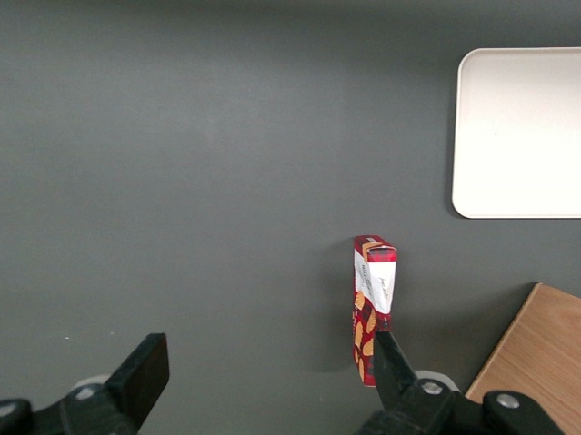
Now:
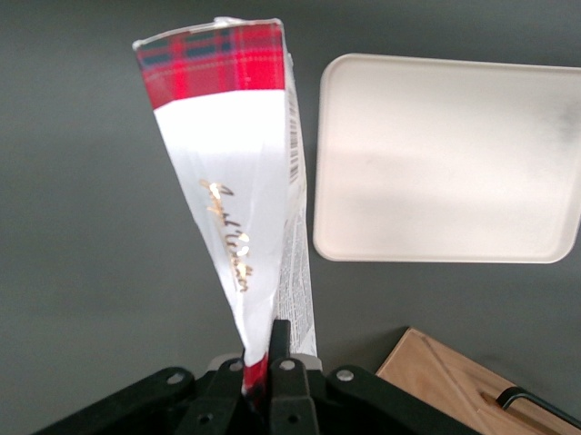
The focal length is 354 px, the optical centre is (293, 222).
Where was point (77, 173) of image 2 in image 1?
[265, 150]
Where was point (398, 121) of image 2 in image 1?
[520, 99]
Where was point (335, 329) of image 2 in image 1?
[471, 283]
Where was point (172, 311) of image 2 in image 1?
[331, 267]
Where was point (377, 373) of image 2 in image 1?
[512, 325]
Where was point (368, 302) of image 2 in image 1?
[500, 258]
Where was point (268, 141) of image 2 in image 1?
out of view
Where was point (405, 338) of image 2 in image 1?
[536, 291]
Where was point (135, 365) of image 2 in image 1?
[297, 318]
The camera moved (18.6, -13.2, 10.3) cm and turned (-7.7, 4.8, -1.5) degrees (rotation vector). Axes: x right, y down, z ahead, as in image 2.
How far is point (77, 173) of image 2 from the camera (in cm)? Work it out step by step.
In image 1: (265, 150)
Lens distortion: small
Without the rotation = (265, 150) rotated by (7.7, -4.8, 1.5) degrees = (236, 97)
Disparity in x = 236 - 77 = 159 px
Pixels from centre = 236 - 293 = -57 px
Depth = (focal length * move right - pixels from centre * move ahead) / disparity = (354 * 18.6 - (-57) * 10.3) / 159 = (6584.4 - (-587.1)) / 159 = 7171.5 / 159 = 45.1 cm
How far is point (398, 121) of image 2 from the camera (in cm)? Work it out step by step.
In image 1: (520, 99)
Lens distortion: small
Without the rotation = (520, 99) rotated by (7.7, -4.8, 1.5) degrees = (495, 56)
Disparity in x = 495 - 398 = 97 px
Pixels from centre = 495 - 293 = 202 px
Depth = (focal length * move right - pixels from centre * move ahead) / disparity = (354 * 18.6 - 202 * 10.3) / 97 = (6584.4 - 2080.6) / 97 = 4503.8 / 97 = 46.4 cm
